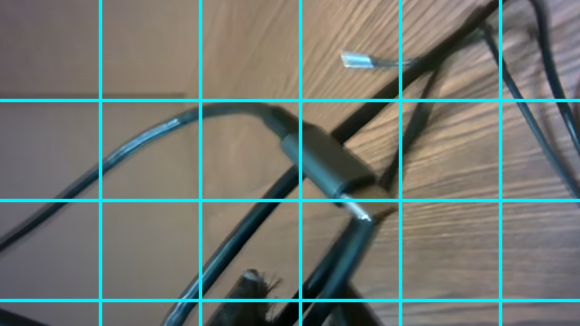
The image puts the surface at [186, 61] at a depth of 889 millimetres.
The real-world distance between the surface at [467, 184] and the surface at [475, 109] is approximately 56 millimetres.
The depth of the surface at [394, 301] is 342 millimetres.
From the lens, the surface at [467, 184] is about 252 millimetres away.
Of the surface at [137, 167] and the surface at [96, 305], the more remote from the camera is the surface at [137, 167].
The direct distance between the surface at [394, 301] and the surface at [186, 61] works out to 770 millimetres.
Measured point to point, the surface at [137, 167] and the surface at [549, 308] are 994 millimetres apart.
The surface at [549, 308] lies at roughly 211 millimetres from the camera.
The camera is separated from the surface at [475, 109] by 238 millimetres.
